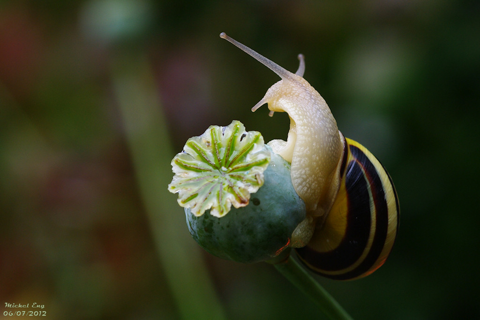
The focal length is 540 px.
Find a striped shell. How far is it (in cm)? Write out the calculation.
Location: (356, 220)
Opposite edges: (338, 279), (374, 157)
Size in the image = sqrt((374 - 338)**2 + (279 - 157)**2) = 127 px
True size ~ 2.1 cm
Distance = focal length * true size / size in the image = 540 * 2.1 / 127 = 8.9 cm
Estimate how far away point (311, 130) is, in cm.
8.8
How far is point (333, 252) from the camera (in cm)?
9.1
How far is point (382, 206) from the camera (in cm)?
8.9
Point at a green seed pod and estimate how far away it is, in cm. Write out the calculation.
Location: (239, 187)
Opposite edges: (198, 137), (277, 254)
Size in the image = sqrt((277 - 198)**2 + (254 - 137)**2) = 141 px
True size ~ 1.9 cm
Distance = focal length * true size / size in the image = 540 * 1.9 / 141 = 7.3 cm
